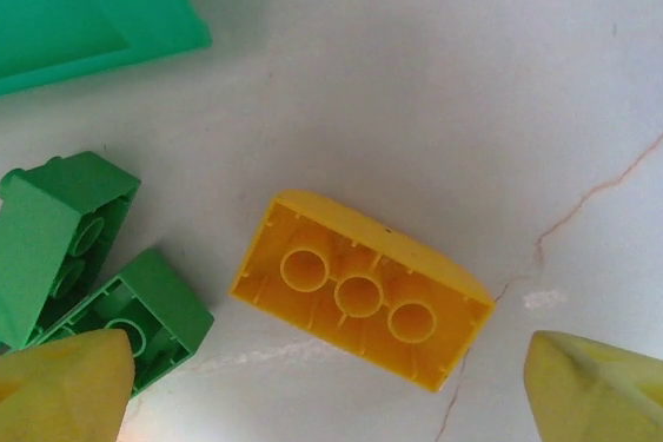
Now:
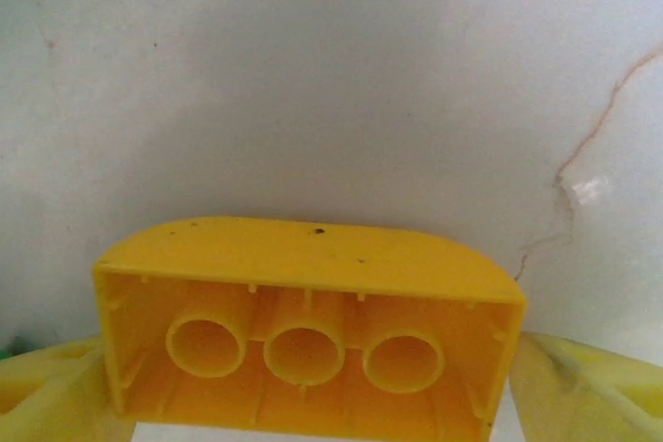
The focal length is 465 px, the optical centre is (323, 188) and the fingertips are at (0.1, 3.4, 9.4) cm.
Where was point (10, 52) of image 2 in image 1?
[244, 72]
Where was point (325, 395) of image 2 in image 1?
[352, 330]
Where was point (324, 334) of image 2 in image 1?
[376, 287]
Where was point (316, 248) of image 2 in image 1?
[388, 239]
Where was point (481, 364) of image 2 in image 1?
[455, 338]
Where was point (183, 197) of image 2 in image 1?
[307, 186]
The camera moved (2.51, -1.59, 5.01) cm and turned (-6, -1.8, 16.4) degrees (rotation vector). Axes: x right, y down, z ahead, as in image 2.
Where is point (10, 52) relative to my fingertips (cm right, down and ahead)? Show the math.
Same point in image 1: (244, 72)
Lens distortion: small
With the camera's turn undone = (244, 72) rotated by (6, 1.8, -16.4) degrees = (219, 46)
Shift in x = 219 - 10 = 209 px
Pixels from centre = 219 - 323 = -104 px
Depth = (focal length * move right - pixels from centre * move ahead) / shift = (465 * 2.51 - (-104) * 5.01) / 209 = (1167.15 - (-521.04)) / 209 = 1688.19 / 209 = 8.1 cm
Right of the camera = (x - centre x) * depth / focal length = (10 - 323) * 8.1 / 465 = -5.5 cm
Down from the camera = (y - centre y) * depth / focal length = (52 - 188) * 8.1 / 465 = -2.4 cm
From the fingertips = (right, down, depth) - fingertips = (-5.5, -2.4, 8.1) - (0.1, 3.4, 9.4) = (-5.6, -5.8, -1.3) cm
Would the fingertips close on that exact spot? no
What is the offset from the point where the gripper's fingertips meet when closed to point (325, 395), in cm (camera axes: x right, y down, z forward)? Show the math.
Same point in image 1: (352, 330)
Lens distortion: small
With the camera's turn undone = (352, 330) rotated by (6, 1.8, -16.4) degrees = (397, 264)
Shift in y = 264 - 395 = -131 px
Pixels from centre = 264 - 188 = 76 px
Depth = (focal length * move down - pixels from centre * move ahead) / shift = (465 * (-1.59) - 76 * 5.01) / (-131) = (-739.35 - 380.76) / (-131) = -1120.11 / (-131) = 8.6 cm
Right of the camera = (x - centre x) * depth / focal length = (325 - 323) * 8.6 / 465 = 0.0 cm
Down from the camera = (y - centre y) * depth / focal length = (395 - 188) * 8.6 / 465 = 3.8 cm
From the fingertips = (right, down, depth) - fingertips = (0.0, 3.8, 8.6) - (0.1, 3.4, 9.4) = (-0.1, 0.4, -0.8) cm
Would the fingertips close on that exact spot? yes
